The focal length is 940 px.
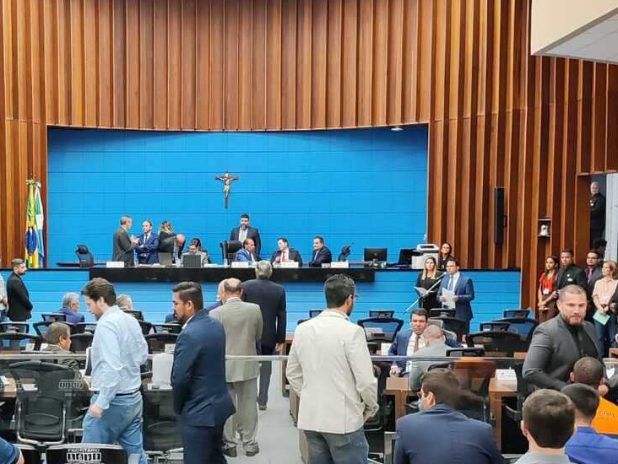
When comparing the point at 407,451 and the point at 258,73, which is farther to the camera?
the point at 258,73

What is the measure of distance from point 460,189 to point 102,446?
12.9m

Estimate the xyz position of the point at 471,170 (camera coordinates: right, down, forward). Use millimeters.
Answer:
(2770, -1042, 16743)

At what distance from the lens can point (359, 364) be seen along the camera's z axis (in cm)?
455

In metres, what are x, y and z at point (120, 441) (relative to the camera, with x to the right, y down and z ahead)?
(-1.10, 1.23, 5.40)

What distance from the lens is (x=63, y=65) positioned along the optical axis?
54.7ft

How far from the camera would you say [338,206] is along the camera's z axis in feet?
59.0

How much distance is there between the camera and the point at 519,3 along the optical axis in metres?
15.7

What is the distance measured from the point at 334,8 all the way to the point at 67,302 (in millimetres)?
10523

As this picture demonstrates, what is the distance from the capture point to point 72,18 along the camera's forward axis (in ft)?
55.2

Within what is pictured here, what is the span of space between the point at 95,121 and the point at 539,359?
1286 cm

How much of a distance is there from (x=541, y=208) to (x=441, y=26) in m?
3.78

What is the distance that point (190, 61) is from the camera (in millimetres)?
17645

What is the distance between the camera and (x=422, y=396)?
450 centimetres

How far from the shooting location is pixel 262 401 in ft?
18.6

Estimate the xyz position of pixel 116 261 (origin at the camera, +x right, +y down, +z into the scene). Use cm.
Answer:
(-316, 47, 1525)

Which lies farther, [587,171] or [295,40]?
[295,40]

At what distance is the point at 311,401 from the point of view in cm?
457

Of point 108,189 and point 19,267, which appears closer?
point 19,267

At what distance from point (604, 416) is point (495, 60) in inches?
468

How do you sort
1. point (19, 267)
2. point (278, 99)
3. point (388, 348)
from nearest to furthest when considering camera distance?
point (388, 348) → point (19, 267) → point (278, 99)

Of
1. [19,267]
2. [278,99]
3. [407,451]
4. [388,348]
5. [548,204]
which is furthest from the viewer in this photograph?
[278,99]

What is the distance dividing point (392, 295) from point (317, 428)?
400 inches
